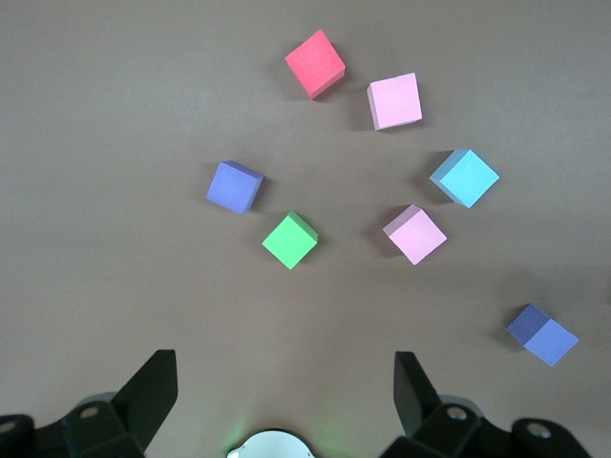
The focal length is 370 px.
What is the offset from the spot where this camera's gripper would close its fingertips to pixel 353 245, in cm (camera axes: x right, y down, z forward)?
(8.5, -4.1, 45.3)

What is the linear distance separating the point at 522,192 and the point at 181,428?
749 mm

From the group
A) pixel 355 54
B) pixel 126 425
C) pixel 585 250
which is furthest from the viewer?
pixel 585 250

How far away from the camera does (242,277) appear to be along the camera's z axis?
64.0 centimetres

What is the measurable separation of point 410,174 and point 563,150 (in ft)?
0.773

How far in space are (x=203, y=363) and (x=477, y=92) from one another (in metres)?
0.651

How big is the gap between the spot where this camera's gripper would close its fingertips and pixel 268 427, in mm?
627

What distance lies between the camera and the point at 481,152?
0.575 metres

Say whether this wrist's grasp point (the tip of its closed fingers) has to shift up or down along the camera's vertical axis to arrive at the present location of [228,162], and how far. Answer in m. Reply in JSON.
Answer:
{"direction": "up", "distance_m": 0.168}

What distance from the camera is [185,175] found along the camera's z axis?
23.85 inches

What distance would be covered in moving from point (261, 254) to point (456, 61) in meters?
0.428

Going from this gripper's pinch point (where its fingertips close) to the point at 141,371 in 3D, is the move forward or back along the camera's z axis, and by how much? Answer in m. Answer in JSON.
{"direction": "back", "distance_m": 0.034}

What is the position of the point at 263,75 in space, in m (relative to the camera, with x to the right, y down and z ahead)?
(-0.070, -0.242, 0.566)

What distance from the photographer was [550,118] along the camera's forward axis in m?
0.559

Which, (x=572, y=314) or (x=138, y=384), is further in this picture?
(x=572, y=314)

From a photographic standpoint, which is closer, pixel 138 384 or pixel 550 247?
pixel 138 384

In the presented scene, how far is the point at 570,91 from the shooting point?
548 millimetres

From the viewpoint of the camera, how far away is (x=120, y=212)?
0.625 meters

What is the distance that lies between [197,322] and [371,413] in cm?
36.5

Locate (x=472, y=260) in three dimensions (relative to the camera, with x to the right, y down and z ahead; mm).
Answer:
(272, 46, 613)

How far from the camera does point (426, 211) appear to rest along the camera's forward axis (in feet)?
1.967

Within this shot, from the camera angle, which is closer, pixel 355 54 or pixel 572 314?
pixel 355 54

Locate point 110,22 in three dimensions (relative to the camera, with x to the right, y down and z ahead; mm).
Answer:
(-303, -322, 561)

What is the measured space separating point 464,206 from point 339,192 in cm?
20.3

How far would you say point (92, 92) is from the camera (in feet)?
1.916

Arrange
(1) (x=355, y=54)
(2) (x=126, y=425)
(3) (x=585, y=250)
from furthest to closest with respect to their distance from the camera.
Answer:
(3) (x=585, y=250)
(1) (x=355, y=54)
(2) (x=126, y=425)

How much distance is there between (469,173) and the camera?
20.53 inches
